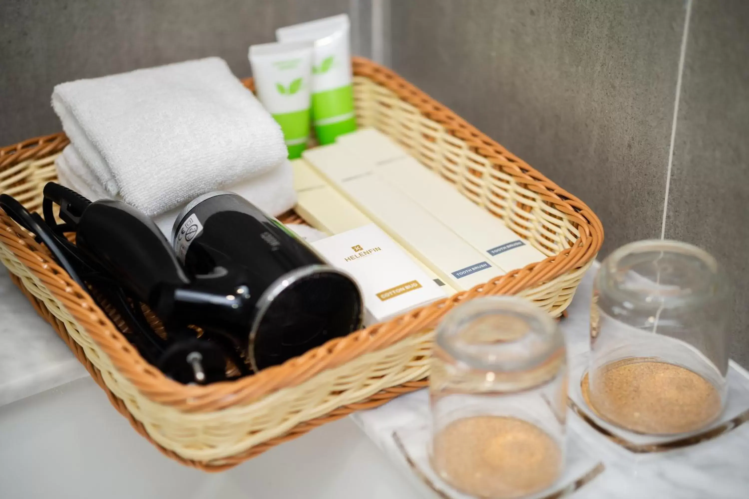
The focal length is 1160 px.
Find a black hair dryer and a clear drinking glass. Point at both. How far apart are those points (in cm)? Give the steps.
Black hair dryer: pixel (217, 281), depth ≈ 62.6 cm
Clear drinking glass: pixel (659, 339), depth ≈ 66.5 cm
Difference in the image plane ≈ 25.1 cm
Depth difference = 66.5 - 62.6 = 3.9 cm
Distance = √(difference in the image plane² + depth difference²) = √(25.1² + 3.9²) = 25.4 cm
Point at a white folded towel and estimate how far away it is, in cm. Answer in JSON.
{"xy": [250, 189], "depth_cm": 77.4}
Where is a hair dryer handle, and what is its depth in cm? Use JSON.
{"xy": [130, 249], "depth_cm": 64.6}
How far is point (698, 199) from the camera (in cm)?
68.9
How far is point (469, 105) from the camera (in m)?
0.89
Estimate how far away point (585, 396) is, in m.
0.66
